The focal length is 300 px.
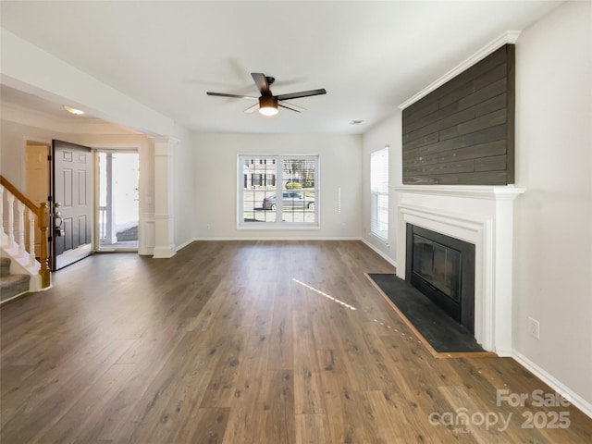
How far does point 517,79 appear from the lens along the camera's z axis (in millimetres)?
2311

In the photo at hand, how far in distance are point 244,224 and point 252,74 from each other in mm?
5155

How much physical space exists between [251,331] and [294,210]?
508cm

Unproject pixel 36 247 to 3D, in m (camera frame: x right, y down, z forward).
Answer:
(-4.52, 0.44, 5.21)

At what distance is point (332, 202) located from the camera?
7.54m

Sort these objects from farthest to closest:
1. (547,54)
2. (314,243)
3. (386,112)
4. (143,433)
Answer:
(314,243), (386,112), (547,54), (143,433)

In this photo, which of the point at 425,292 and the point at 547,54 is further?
the point at 425,292

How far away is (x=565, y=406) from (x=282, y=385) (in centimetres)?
176

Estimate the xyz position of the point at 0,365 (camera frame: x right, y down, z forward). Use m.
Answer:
(-2.21, 1.08, 2.24)

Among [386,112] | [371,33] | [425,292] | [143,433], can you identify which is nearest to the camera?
[143,433]

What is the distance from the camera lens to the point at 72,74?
314 cm

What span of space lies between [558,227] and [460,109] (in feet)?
4.87

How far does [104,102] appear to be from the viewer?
365 cm

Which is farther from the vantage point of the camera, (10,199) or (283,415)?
(10,199)

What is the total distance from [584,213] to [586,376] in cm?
98

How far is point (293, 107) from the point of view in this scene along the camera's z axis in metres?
4.44

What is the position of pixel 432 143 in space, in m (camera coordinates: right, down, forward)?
(1.60, -0.91, 3.50)

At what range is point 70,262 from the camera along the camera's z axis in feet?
17.4

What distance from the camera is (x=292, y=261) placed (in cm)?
547

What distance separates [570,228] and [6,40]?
440 centimetres

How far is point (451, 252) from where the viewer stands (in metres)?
3.10

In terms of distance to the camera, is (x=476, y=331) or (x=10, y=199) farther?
(x=10, y=199)

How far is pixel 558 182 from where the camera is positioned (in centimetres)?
198
